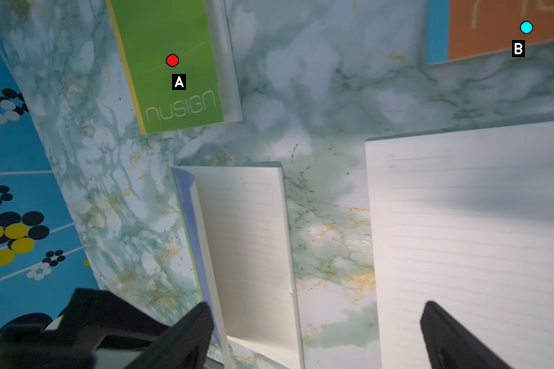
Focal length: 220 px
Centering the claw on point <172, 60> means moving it 122 millimetres left and 98 millimetres up.
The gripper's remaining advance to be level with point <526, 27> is 59 millimetres.
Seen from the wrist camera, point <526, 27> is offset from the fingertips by 99 millimetres right.
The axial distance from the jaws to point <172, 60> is 157 millimetres.
